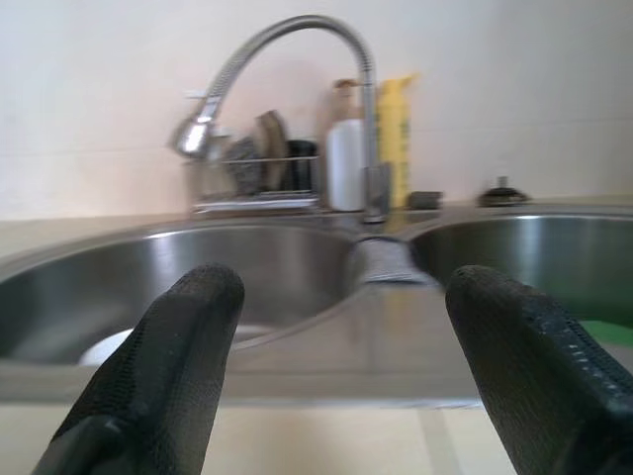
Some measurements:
what is distance of point <262, 188> to the camera
=> 61.1 centimetres.
what is distance of point <304, 352> to the camera
=> 23.0 centimetres.
what is distance of point <334, 217> to the camera
=> 59.5 centimetres.
what is distance of point <329, 428> to the camera
=> 15.8 centimetres.
what is distance of point <47, 415> to the camera
=> 17.7 centimetres.
what is distance of point <254, 130> to the camera
=> 62.7 centimetres.
If you stretched a string from point <517, 424> straight to point <304, 352>, how long would it be?
=> 16.7 centimetres.
What's the depth of point <517, 424> in this frame?
=> 7.3 centimetres.
